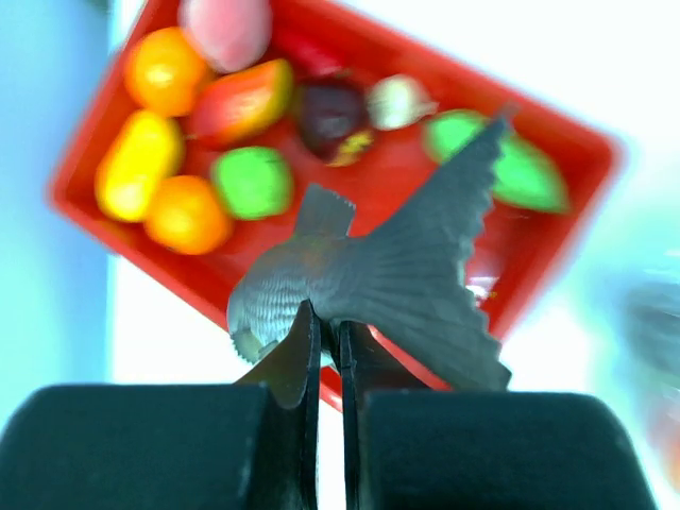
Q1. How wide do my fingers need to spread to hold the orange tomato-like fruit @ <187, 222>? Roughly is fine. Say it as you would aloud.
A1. eight centimetres

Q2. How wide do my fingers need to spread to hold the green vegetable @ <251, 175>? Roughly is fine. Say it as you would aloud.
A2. seven centimetres

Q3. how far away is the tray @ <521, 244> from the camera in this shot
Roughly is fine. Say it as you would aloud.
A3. thirty-seven centimetres

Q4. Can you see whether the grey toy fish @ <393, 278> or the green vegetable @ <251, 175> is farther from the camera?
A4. the green vegetable

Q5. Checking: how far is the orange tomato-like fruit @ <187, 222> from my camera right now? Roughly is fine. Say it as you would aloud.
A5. thirty-eight centimetres

